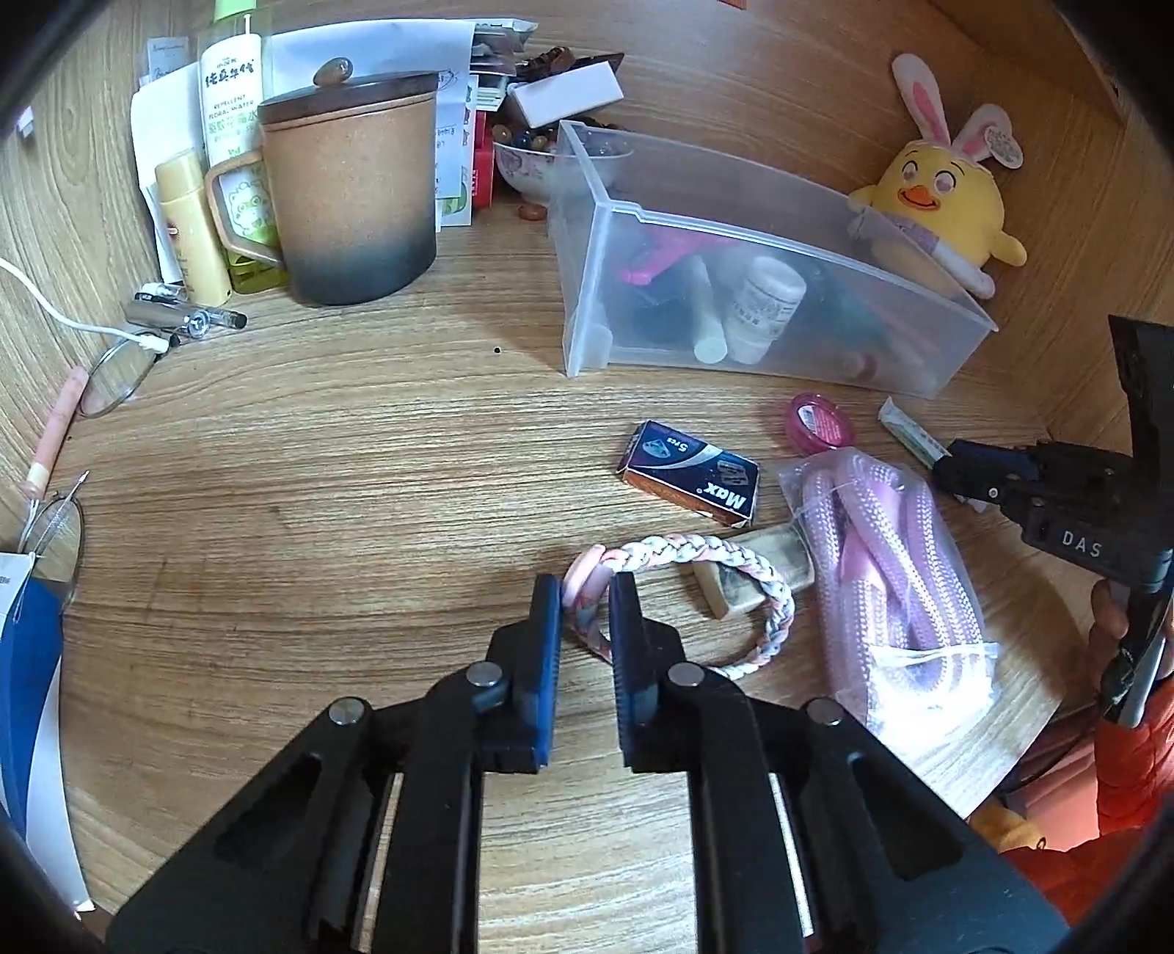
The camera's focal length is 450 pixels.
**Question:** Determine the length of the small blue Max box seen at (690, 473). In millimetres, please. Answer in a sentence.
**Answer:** The estimate for the length of the small blue Max box seen at (690, 473) is 50 mm.

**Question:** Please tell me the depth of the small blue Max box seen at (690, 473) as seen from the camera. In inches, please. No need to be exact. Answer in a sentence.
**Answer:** The camera is separated from the small blue Max box seen at (690, 473) by 6 in.

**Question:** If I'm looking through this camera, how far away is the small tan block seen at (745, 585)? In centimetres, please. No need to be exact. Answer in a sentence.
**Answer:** Measured from the camera, the small tan block seen at (745, 585) is 13 cm away.

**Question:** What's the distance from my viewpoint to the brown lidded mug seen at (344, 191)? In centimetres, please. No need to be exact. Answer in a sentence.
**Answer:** The depth of the brown lidded mug seen at (344, 191) is 15 cm.

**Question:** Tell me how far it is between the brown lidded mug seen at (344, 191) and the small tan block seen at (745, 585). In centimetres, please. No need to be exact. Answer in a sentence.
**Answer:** Taking depth into account, the brown lidded mug seen at (344, 191) and the small tan block seen at (745, 585) are 22 cm apart.

